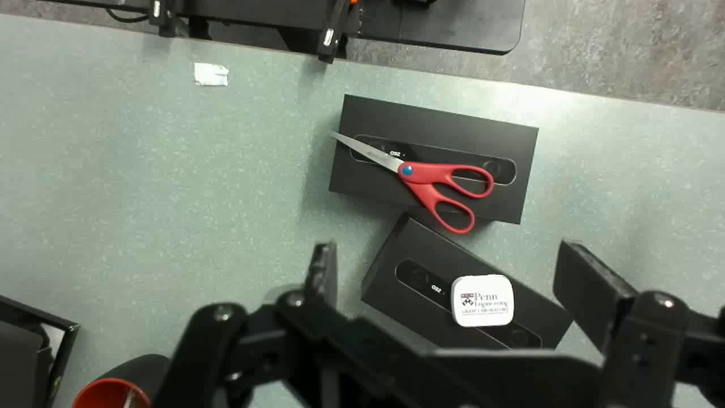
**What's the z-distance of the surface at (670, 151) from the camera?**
Around 494 millimeters.

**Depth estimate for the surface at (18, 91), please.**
Around 499 millimeters.

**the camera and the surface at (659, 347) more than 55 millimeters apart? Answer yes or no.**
Yes.

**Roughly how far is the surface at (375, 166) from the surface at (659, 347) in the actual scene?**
Around 361 millimeters.

